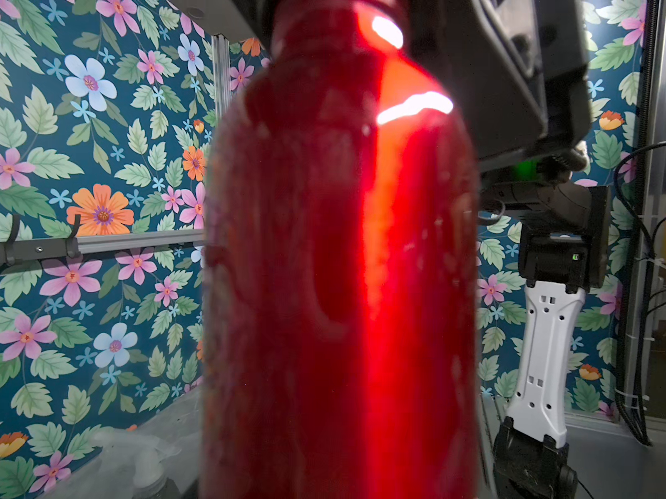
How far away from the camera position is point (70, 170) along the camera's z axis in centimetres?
53.5

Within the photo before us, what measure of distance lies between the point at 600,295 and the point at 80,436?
1134mm

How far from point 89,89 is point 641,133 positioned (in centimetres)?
107.8

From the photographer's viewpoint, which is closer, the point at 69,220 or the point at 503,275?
the point at 69,220

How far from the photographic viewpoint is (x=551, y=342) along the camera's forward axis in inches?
14.11

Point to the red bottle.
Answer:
[335, 281]

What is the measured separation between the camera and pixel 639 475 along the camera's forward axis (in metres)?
0.486

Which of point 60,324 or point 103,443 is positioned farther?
point 60,324

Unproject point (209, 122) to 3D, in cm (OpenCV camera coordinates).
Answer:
(-34.2, -33.2, 79.2)

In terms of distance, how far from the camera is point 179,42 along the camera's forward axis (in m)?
0.701

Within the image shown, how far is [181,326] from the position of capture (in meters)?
0.774

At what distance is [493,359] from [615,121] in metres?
0.553

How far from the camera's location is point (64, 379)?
1.786 feet

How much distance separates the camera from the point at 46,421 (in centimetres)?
51.8

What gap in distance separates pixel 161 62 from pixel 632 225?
1.088m

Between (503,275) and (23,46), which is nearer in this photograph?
(23,46)

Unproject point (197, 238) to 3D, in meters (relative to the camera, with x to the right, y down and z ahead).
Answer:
(-0.371, -0.028, 0.783)

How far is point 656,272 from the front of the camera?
1.788 ft
